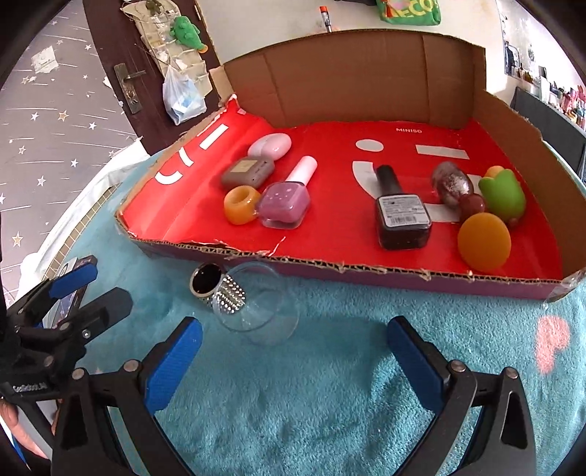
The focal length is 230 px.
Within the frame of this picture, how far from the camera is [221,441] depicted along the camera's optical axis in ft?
0.293

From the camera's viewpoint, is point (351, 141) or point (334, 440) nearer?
point (334, 440)

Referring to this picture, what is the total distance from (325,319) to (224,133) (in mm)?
276

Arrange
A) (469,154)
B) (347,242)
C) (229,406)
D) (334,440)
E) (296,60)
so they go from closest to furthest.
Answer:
1. (334,440)
2. (229,406)
3. (347,242)
4. (469,154)
5. (296,60)

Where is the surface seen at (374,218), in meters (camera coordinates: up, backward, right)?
(0.026, -0.156, 0.060)

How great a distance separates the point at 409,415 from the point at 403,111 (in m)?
0.326

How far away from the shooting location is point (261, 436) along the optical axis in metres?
0.089

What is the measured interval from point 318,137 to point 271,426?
29.3 centimetres

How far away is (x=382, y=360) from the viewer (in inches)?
4.00

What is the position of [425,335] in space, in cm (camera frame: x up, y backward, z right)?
(-4.5, -10.2, 7.2)

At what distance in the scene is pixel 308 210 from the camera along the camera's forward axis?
17.6 cm

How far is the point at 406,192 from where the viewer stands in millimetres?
165

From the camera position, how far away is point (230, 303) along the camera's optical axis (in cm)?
13.2

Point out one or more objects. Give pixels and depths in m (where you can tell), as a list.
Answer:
- green toy (502, 194)
- black polish bottle (401, 211): 0.128 m
- studded silver cylinder (216, 287): 0.120 m
- cardboard box (330, 271): 0.101 m
- clear cup (260, 311)
- orange ring (240, 200)

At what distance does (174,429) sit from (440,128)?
16.33 inches

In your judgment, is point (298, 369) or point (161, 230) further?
point (161, 230)

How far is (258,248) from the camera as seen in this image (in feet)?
0.539

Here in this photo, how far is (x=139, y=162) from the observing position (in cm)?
62.9
